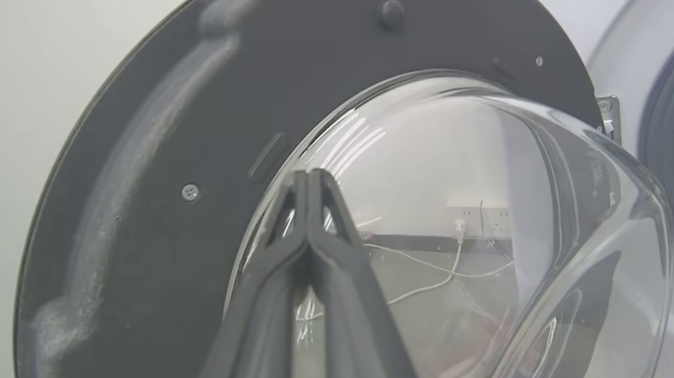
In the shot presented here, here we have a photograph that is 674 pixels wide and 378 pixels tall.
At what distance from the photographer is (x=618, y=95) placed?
15.91 inches

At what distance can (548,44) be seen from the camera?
0.30 m

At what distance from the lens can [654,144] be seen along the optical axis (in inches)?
15.93

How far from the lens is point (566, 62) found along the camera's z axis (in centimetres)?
31.2

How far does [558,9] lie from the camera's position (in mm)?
376

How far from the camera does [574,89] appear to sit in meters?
0.32

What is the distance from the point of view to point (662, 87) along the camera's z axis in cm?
38.5
